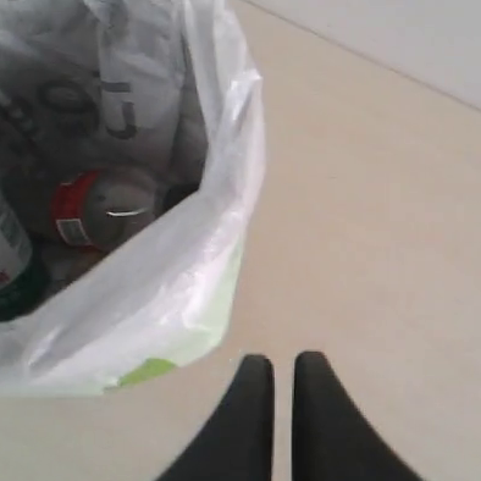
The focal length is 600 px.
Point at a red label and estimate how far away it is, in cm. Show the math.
Pixel: (70, 197)
Edge pixels: (69, 244), (76, 177)
Span in the image = √((76 - 69)² + (244 - 177)²) = 67 px
Physical span ≈ 4.3 cm
Depth = focal length × physical span / span in the image = 600 × 4.3 / 67 = 38.5 cm
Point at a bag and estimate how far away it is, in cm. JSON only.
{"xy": [123, 65], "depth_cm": 38.0}
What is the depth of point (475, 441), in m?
0.484
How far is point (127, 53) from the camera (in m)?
0.372
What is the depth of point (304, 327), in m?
0.515
